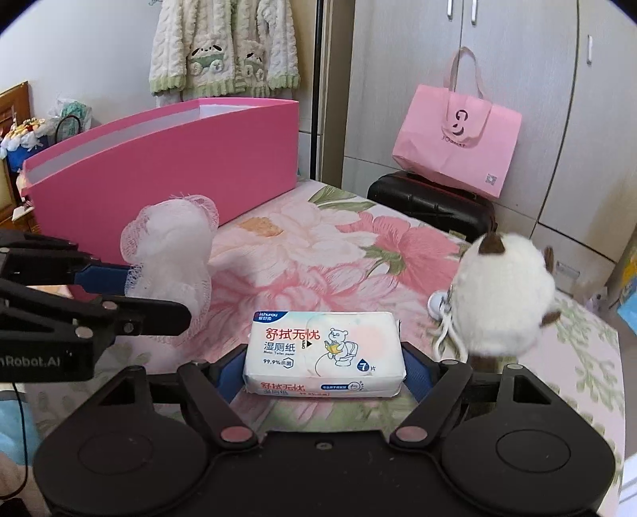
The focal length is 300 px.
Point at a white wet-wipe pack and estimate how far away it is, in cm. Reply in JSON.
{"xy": [325, 354], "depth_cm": 12.9}
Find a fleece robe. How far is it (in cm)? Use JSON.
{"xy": [223, 44], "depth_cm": 70.0}
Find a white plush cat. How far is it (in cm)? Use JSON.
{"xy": [498, 294], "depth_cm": 14.9}
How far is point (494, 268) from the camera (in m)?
0.155
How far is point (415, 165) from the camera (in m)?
0.730
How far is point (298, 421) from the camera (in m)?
0.141
